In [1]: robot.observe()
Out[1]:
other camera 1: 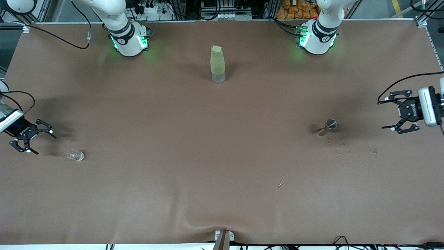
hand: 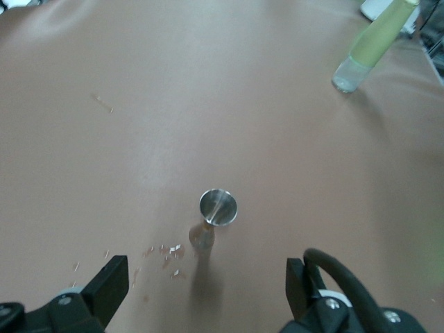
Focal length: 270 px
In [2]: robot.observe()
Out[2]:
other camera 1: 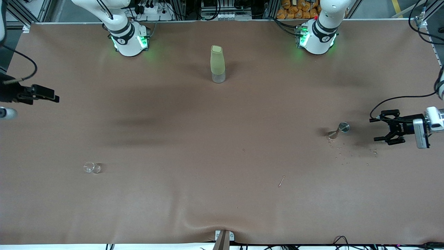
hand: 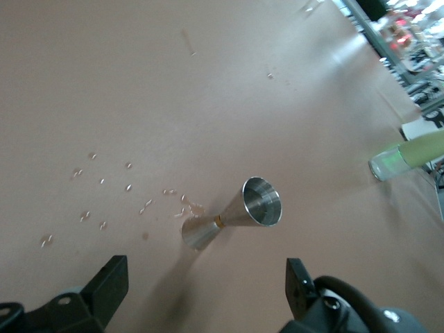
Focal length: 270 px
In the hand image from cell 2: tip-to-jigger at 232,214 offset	Right 1.8 centimeters, up 0.7 centimeters and forward 10.8 centimeters.
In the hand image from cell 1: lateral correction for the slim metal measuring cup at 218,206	Right 0.3 centimeters.
